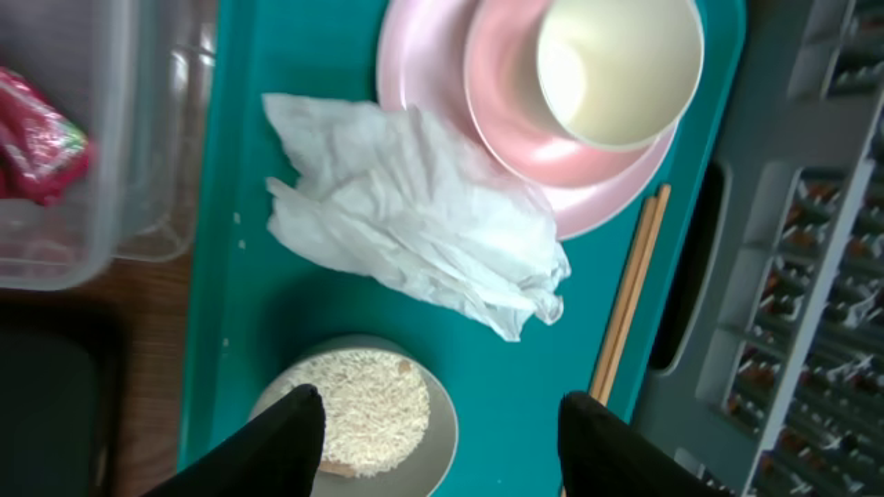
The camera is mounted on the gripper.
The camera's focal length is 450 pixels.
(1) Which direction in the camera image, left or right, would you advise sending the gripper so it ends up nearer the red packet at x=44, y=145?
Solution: left
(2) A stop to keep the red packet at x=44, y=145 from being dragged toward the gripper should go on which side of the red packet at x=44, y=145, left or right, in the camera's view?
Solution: right
